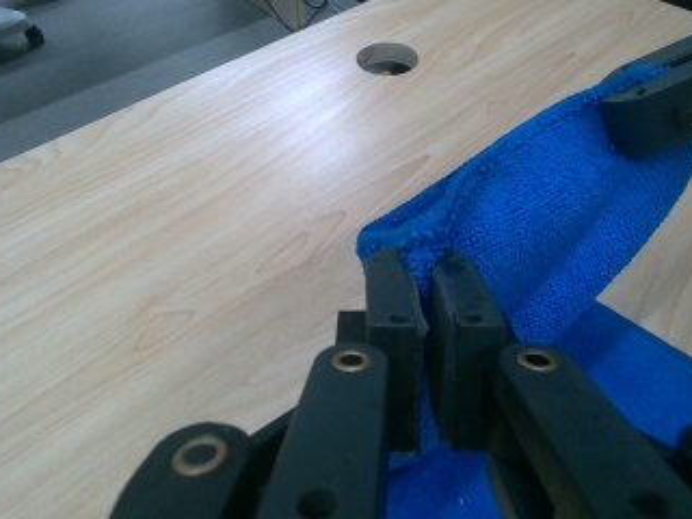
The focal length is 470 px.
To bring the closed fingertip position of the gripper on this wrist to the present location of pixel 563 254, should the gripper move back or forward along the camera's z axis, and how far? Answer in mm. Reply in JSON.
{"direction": "forward", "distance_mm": 34}

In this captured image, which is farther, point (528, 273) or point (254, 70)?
point (254, 70)

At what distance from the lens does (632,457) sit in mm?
50

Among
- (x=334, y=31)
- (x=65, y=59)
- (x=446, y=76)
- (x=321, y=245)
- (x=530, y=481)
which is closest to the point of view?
(x=530, y=481)

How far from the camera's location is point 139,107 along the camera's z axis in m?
0.346

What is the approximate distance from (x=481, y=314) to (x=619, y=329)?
174 mm

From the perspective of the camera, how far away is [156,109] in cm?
34.3

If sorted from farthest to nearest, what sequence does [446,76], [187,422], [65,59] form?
[65,59] → [446,76] → [187,422]

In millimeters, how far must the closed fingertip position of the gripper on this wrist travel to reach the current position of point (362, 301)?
125

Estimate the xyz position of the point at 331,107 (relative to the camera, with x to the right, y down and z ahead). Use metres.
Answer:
(-0.010, -0.109, 0.336)

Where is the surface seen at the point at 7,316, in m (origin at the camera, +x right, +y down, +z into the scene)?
(-0.170, 0.029, 0.242)

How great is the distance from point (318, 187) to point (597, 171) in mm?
170

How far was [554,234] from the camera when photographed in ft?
0.467

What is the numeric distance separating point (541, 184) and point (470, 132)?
0.184 m

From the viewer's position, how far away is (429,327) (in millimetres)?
94

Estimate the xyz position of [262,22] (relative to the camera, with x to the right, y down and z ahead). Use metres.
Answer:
(-0.279, -0.799, 1.589)

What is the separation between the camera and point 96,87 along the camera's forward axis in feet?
4.550

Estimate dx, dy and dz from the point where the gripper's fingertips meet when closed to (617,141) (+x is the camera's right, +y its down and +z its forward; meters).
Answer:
(0.076, -0.047, 0.039)

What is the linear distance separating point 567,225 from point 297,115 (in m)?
0.232

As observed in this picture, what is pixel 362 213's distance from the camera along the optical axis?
0.273m

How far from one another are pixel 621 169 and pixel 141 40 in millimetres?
1718

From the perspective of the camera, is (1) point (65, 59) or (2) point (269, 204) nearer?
(2) point (269, 204)

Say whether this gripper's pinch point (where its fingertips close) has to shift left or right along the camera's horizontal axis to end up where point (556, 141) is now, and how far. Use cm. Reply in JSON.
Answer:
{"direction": "right", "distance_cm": 5.4}

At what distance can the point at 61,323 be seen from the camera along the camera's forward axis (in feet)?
0.782

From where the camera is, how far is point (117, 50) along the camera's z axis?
1.508 meters

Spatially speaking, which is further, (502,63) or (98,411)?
(502,63)

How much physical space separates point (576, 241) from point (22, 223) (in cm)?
29.5
